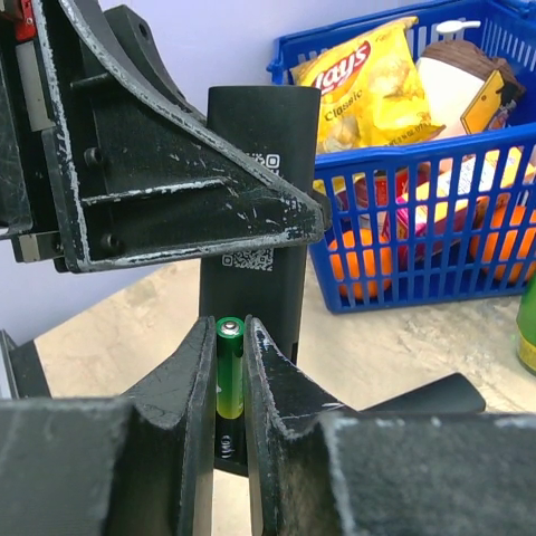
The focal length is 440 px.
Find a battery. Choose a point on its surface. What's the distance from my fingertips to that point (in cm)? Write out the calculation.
Where the fingertips would meet: at (230, 327), depth ≈ 14.9 cm
Battery: at (229, 328), depth ≈ 13.9 cm
Ahead = object depth − fingertip depth = 13.9 − 14.9 = -1.0 cm
Right of the fingertips ≈ 0.0 cm
Down from the fingertips ≈ -0.1 cm
Total distance = √(ahead² + right² + down²) = √((-1.0)² + 0.0² + (-0.1)²) = 1.0 cm
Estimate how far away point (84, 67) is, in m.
0.147
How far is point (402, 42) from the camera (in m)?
0.470
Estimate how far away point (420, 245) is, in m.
0.411
